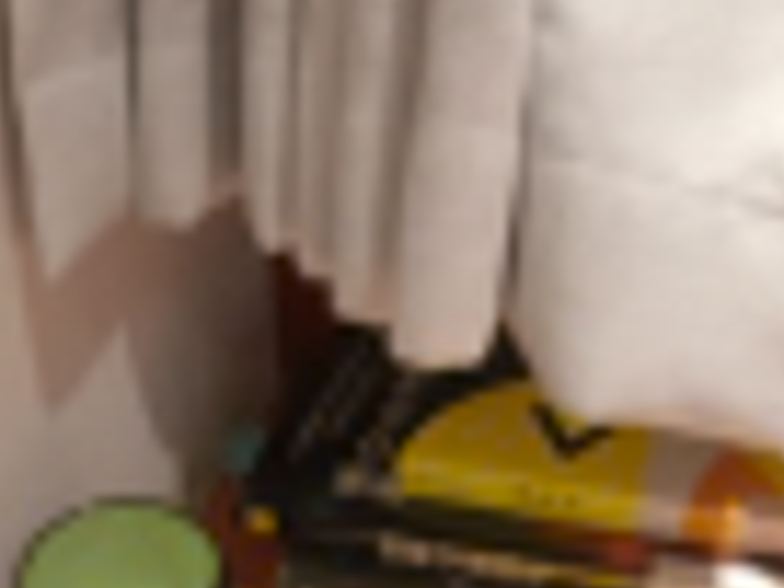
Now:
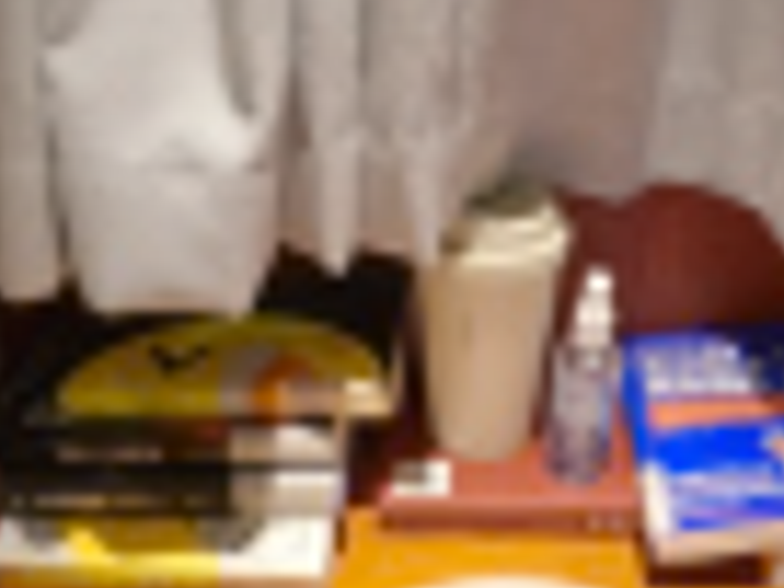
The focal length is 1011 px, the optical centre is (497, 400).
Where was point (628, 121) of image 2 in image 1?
out of view
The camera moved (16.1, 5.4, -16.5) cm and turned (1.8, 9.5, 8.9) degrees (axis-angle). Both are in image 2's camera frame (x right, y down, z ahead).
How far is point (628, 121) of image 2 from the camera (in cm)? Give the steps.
In image 1: out of view, so can't triangulate
Estimated depth ≈ 57.5 cm
